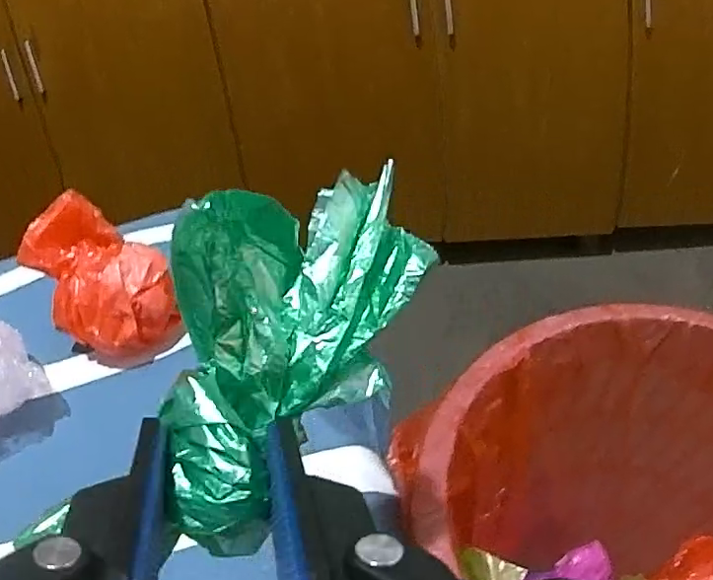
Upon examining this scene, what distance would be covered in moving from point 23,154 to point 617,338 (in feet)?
3.79

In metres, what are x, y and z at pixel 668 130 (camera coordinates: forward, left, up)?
(1.059, -0.631, 0.302)

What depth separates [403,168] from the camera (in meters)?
1.12

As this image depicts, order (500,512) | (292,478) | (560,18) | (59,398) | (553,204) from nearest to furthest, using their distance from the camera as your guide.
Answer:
(292,478) < (59,398) < (500,512) < (560,18) < (553,204)

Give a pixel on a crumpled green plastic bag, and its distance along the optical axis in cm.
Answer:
(222, 466), 11.2 cm

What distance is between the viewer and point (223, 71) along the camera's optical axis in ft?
3.30

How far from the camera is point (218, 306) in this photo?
0.13 m

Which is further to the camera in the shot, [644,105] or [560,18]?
[644,105]

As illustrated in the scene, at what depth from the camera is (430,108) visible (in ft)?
3.45

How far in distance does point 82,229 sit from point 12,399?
112 mm

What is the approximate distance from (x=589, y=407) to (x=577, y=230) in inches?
35.77

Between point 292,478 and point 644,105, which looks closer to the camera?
point 292,478

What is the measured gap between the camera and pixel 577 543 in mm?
405

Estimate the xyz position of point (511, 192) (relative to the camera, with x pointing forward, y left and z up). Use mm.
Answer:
(1152, -307, 185)

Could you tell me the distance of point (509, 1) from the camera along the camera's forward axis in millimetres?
932

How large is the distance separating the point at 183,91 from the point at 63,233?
0.78 m

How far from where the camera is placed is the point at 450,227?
1199mm

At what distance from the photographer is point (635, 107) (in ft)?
3.39
